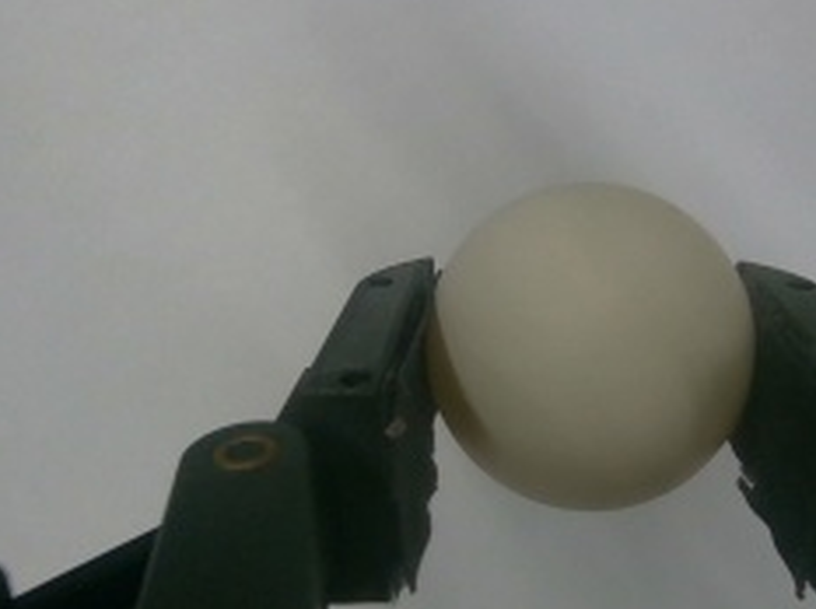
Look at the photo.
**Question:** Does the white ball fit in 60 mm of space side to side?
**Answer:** Yes

